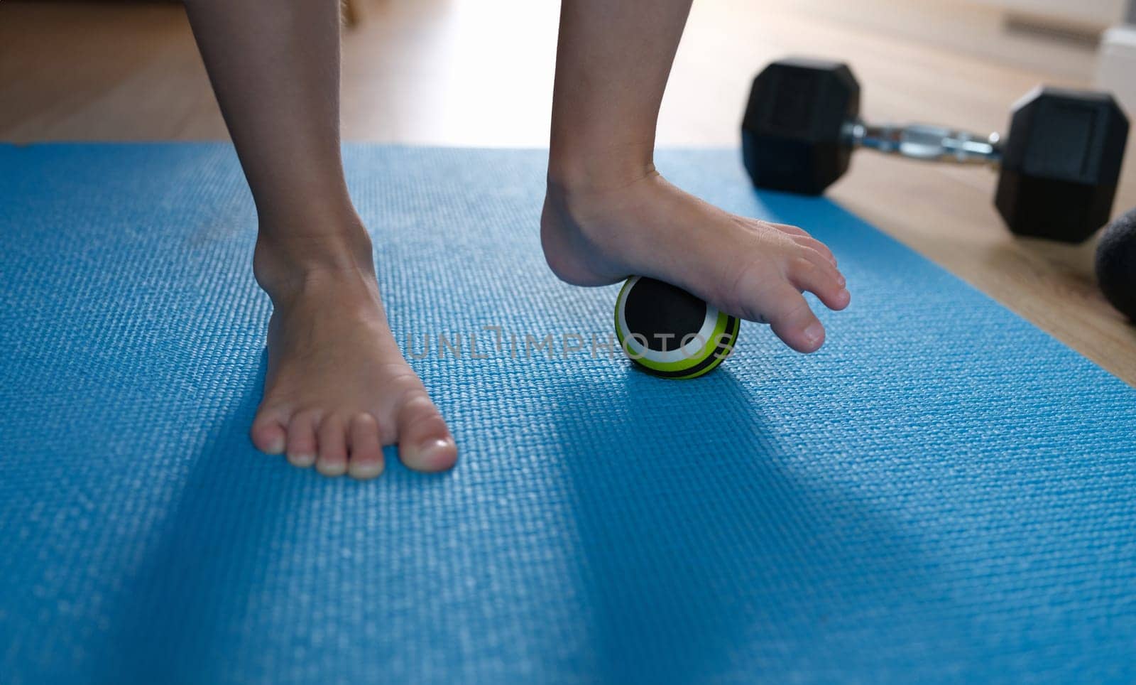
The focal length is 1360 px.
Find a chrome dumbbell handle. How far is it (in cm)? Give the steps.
Position in the image: (926, 142)
Endpoints: (844, 132), (1001, 151)
Size in pixels = sqrt((1001 - 844)^2 + (151 - 132)^2) = 158 px
Actual size: about 11.5 cm
Distance = focal length * actual size / size in pixels = 1360 * 11.5 / 158 = 99.0 cm
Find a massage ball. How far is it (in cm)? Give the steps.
Position in the image: (672, 329)
Endpoints: (616, 305), (728, 354)
Size in pixels = sqrt((728 - 616)^2 + (354 - 305)^2) = 122 px
Actual size: about 6.1 cm
Distance = focal length * actual size / size in pixels = 1360 * 6.1 / 122 = 68.0 cm
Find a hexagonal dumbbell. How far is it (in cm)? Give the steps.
Position in the image: (1028, 160)
Endpoints: (745, 116), (1117, 170)
Size in pixels = sqrt((1117 - 745)^2 + (170 - 116)^2) = 376 px
Actual size: about 26.9 cm
Distance = focal length * actual size / size in pixels = 1360 * 26.9 / 376 = 97.3 cm
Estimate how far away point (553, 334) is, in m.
0.734
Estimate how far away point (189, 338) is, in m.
0.706
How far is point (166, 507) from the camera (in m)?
0.575
